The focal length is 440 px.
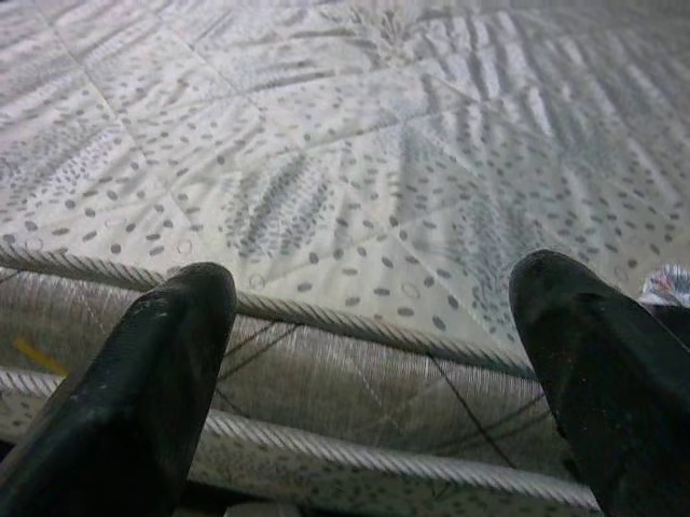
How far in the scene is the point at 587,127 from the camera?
400mm

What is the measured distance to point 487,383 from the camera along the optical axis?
0.22 metres

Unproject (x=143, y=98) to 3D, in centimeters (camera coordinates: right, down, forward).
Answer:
(-16.4, -13.0, 35.1)

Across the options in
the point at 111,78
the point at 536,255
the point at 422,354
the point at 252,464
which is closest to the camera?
the point at 536,255

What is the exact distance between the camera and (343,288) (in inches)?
9.40

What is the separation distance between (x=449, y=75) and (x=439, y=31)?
0.13 m

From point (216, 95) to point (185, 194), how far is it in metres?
0.13

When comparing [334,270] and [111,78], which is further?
[111,78]

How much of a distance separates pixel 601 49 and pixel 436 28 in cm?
21.9

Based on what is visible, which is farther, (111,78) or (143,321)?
(111,78)

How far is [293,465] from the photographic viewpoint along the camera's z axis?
0.26 meters

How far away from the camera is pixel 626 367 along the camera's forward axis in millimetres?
62

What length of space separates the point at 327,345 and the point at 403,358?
1.53 inches

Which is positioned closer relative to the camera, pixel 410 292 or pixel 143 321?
pixel 143 321

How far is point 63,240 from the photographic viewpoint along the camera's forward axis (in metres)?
0.24

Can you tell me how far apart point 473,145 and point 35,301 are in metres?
0.31

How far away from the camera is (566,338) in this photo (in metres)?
0.08

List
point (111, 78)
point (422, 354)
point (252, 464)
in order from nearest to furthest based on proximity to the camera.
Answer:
point (422, 354)
point (252, 464)
point (111, 78)

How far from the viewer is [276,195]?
0.932ft

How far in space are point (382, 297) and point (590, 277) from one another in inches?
6.15

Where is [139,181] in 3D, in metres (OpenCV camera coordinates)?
(-0.135, -0.051, 0.281)

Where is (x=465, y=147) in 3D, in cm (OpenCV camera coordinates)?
(9.3, -9.0, 34.9)

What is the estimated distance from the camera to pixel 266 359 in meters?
0.22
